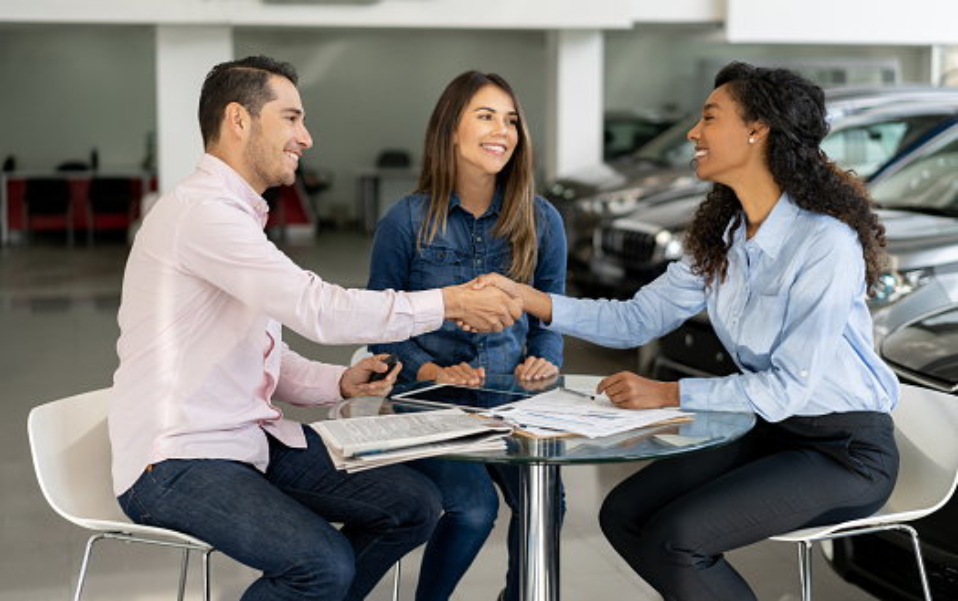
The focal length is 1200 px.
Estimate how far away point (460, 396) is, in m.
2.631
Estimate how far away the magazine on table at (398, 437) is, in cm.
216.6
